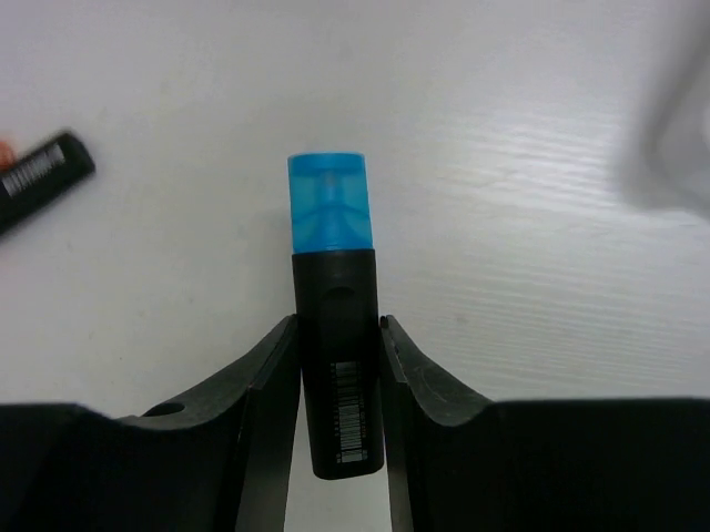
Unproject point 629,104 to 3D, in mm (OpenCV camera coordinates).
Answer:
(113, -68, 180)

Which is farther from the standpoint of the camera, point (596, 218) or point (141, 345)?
point (141, 345)

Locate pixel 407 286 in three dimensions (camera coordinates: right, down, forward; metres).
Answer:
(0.022, 0.007, 0.189)

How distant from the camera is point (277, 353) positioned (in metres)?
0.11

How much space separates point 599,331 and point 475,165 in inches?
3.41

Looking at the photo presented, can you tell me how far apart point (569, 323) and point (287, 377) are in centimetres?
13.1

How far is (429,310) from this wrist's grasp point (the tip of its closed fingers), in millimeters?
53

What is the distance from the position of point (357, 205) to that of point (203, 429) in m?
0.09

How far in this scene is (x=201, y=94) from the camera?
0.20 m

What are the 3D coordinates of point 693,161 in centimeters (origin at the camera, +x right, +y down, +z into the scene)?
(13.5, -4.3, 17.3)

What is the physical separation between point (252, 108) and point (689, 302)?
204 millimetres

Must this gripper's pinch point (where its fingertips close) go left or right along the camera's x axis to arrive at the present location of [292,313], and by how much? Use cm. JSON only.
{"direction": "left", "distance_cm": 2.4}

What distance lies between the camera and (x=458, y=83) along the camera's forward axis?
186 millimetres

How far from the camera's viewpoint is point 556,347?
0.599 feet

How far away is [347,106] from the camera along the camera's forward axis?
192 millimetres

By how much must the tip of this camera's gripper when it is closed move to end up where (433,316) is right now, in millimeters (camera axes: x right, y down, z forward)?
(38, 1, 38)

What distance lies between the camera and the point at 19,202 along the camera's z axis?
200mm

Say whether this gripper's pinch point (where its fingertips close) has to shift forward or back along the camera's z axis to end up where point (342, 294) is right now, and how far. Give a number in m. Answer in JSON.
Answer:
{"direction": "back", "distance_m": 0.019}

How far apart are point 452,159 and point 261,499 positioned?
0.15 meters

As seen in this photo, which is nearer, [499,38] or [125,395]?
[499,38]

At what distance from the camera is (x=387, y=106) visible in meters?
0.19

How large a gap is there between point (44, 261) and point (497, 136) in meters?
0.22

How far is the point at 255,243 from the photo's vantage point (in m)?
0.20

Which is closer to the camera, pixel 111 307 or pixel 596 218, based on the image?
pixel 596 218

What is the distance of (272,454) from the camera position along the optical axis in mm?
84
